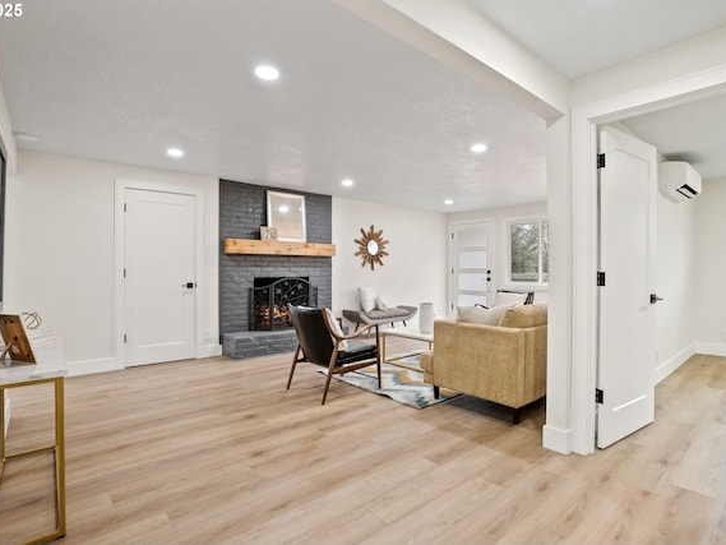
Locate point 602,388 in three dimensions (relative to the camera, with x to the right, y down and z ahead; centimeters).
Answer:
(145, 70, 242)

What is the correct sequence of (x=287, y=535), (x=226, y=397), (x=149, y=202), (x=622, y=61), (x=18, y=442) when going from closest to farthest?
(x=287, y=535)
(x=622, y=61)
(x=18, y=442)
(x=226, y=397)
(x=149, y=202)

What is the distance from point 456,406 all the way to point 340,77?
2.55 metres

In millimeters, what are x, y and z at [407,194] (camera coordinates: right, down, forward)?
(703, -1221, 6356)

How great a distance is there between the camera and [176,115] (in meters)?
3.15

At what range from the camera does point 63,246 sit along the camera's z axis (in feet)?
14.0

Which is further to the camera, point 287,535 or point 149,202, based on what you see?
point 149,202

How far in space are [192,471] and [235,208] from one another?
3835mm

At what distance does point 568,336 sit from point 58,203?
485 cm

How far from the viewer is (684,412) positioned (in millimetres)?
3047

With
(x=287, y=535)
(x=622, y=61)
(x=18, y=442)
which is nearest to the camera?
(x=287, y=535)

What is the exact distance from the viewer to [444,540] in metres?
1.63

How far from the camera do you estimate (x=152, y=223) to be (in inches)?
190

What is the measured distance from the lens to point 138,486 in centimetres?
210

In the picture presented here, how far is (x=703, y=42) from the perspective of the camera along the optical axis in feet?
6.46

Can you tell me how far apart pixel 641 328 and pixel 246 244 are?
4.42m

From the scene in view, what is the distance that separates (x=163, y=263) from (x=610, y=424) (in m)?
4.72

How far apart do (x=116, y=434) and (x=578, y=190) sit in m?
3.34

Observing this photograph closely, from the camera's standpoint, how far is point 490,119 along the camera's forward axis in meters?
3.15

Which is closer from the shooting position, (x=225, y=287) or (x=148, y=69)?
(x=148, y=69)

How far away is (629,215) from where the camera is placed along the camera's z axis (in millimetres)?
2588

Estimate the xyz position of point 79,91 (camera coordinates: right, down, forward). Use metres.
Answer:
(-1.89, -1.21, 2.75)

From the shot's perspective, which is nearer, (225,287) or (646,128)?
(646,128)
